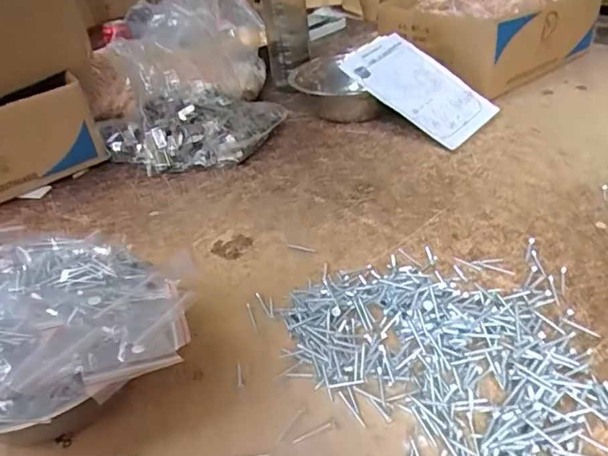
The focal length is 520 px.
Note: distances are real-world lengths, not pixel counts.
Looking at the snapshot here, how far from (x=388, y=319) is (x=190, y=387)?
7.13 inches

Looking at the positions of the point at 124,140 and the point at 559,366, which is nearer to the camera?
the point at 559,366

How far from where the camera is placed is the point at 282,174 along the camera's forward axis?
728 mm

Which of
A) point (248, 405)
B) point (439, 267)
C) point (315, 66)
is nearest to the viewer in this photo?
point (248, 405)

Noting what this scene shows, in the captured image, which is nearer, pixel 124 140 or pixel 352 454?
pixel 352 454

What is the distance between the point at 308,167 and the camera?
0.74m

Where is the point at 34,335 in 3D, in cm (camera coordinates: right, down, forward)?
(-19.5, 7.7, 37.2)

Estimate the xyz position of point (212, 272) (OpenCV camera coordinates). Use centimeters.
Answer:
(-9.8, 4.7, 55.7)

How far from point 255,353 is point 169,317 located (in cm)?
10.6

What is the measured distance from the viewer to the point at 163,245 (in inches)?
24.36

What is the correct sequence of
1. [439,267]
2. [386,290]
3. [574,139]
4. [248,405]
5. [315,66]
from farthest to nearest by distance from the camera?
1. [315,66]
2. [574,139]
3. [439,267]
4. [386,290]
5. [248,405]

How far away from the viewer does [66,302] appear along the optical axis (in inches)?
15.74

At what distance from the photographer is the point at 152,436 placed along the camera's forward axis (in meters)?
0.41

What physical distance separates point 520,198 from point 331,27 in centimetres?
95.0

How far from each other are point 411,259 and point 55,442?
0.36 m

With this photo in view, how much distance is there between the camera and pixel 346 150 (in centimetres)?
77.9

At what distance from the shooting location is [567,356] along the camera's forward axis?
418 millimetres

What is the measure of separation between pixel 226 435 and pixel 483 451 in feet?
0.61

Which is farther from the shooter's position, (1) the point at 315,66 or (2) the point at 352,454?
(1) the point at 315,66

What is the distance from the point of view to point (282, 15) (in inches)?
38.95

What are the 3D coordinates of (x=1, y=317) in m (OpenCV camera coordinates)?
(-0.235, 0.070, 0.401)

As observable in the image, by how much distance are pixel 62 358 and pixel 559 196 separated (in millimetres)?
548

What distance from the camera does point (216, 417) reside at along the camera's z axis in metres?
0.41
